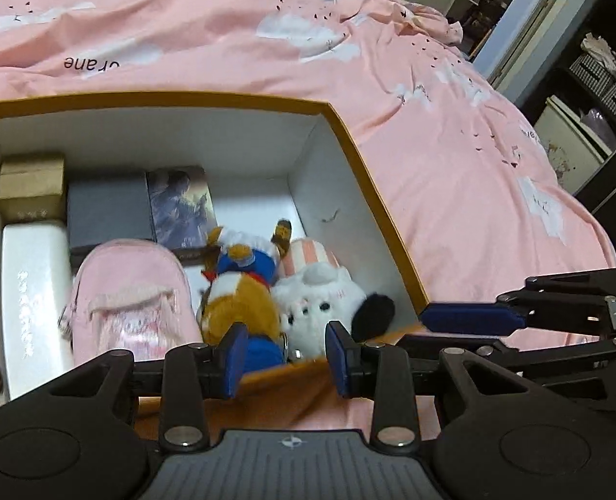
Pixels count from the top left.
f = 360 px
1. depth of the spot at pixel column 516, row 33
96.2 in
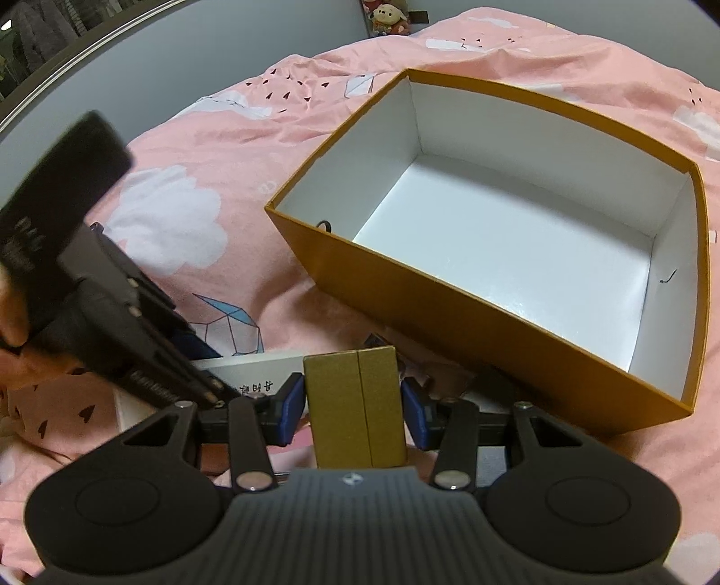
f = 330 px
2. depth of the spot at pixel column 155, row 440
2.7 in
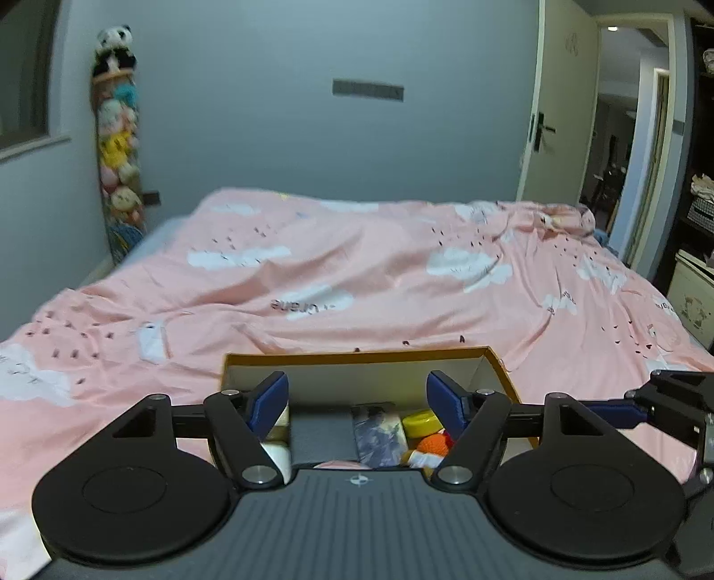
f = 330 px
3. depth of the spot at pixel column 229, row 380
12.7 in
